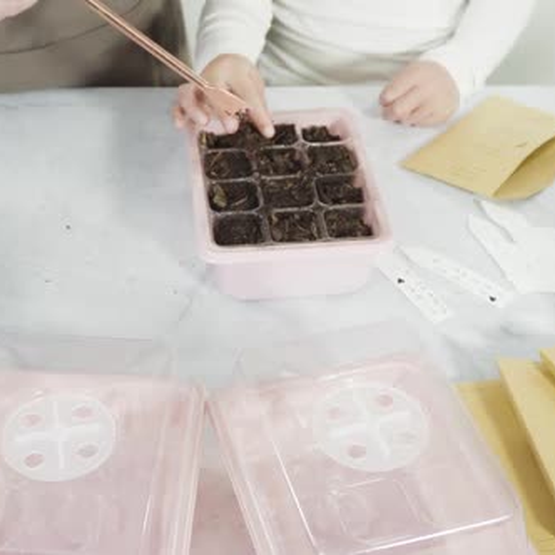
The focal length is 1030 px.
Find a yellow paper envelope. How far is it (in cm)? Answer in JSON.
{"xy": [502, 151], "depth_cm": 84.2}
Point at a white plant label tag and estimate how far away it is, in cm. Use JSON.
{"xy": [460, 276], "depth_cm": 75.4}
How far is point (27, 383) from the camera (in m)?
0.585
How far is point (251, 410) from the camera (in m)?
0.590
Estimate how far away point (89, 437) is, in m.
0.562
